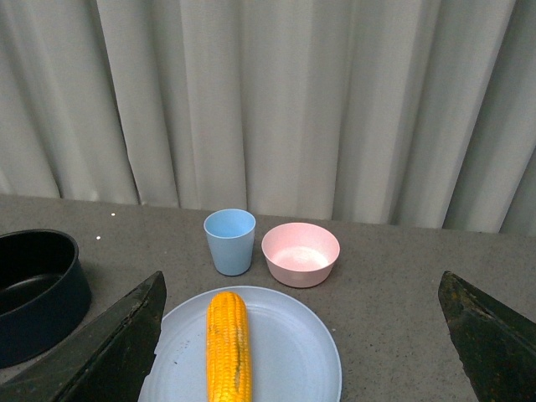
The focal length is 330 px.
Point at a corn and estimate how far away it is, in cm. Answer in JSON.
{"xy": [228, 345], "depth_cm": 35.1}
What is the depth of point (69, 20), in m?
0.52
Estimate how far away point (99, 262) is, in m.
0.55
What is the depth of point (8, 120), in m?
0.63
